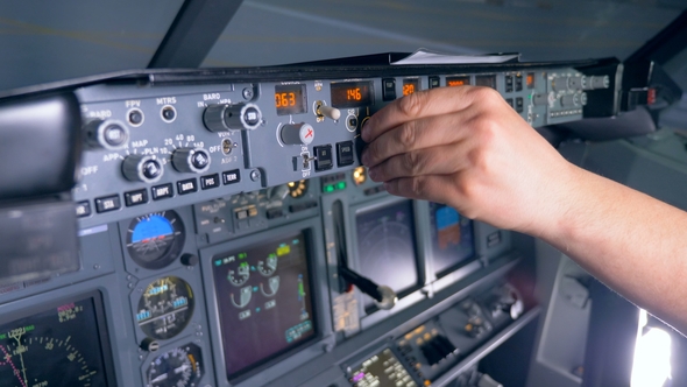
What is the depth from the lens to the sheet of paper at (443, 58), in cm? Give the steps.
Edges: (404, 57), (519, 56)
True span across the view ≈ 11.1 cm
Span in pixels = sqrt((519 - 404)^2 + (57 - 56)^2) = 115 px
Focal length ≈ 520 px
Distance = focal length * true span / span in pixels = 520 * 11.1 / 115 = 50.2 cm
